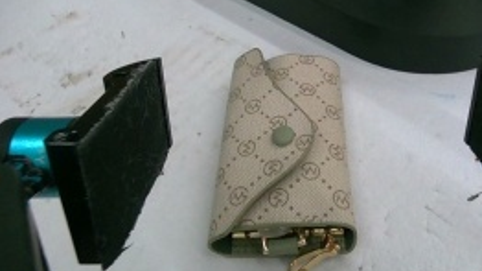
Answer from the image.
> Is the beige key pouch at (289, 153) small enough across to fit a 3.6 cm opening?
no
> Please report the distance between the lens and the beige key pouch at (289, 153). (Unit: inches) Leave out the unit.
6.9
